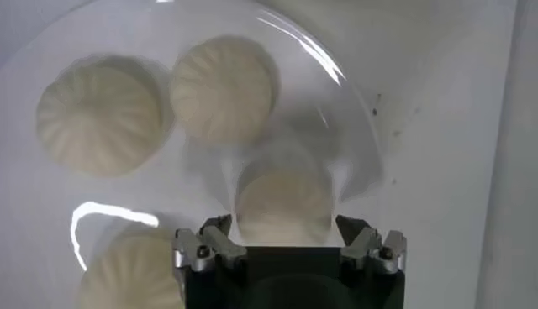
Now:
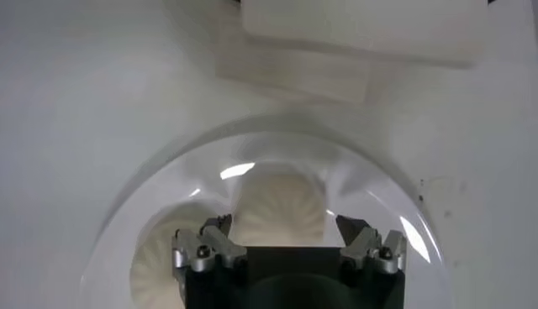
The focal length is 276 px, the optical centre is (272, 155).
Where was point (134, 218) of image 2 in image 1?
[52, 60]
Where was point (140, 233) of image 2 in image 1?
[58, 79]
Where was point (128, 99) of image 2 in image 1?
out of view
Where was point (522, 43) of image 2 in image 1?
out of view
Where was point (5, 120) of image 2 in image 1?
out of view
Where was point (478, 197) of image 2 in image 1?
[429, 125]
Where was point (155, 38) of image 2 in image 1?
out of view
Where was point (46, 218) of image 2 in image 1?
out of view
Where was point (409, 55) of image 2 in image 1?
out of view
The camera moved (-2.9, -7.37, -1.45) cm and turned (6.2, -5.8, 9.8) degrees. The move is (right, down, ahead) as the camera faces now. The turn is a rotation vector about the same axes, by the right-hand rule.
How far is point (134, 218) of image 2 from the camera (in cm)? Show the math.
In image 1: (52, 60)
Lens distortion: small
With the camera's turn undone = (52, 60) rotated by (-6.2, 5.8, -9.8) degrees = (90, 130)
Parallax in y = 130 - 218 = -88 px
Pixels from centre = 130 - 155 = -25 px
Depth = (focal length * move down - pixels from centre * move ahead) / parallax = (276 * (-7.37) - (-25) * (-1.45)) / (-88) = (-2034.12 - 36.25) / (-88) = -2070.37 / (-88) = 23.5 cm
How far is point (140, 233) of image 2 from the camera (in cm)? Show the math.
In image 1: (58, 79)
Lens distortion: small
With the camera's turn undone = (58, 79) rotated by (-6.2, 5.8, -9.8) degrees = (96, 146)
Parallax in y = 146 - 233 = -87 px
Pixels from centre = 146 - 155 = -9 px
Depth = (focal length * move down - pixels from centre * move ahead) / parallax = (276 * (-7.37) - (-9) * (-1.45)) / (-87) = (-2034.12 - 13.05) / (-87) = -2047.17 / (-87) = 23.5 cm
